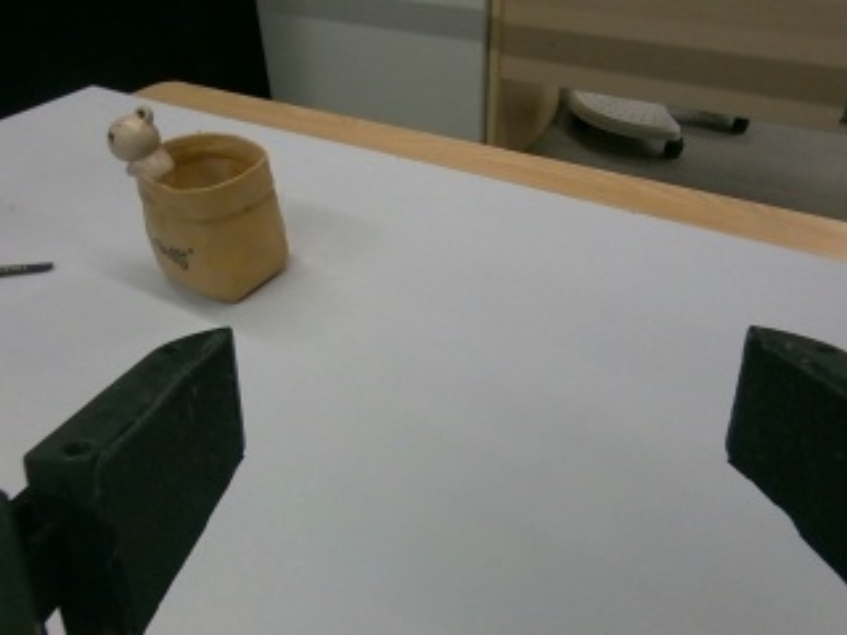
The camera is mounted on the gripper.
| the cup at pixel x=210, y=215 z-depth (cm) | 30.5 |
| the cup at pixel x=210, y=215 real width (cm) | 7.6 |
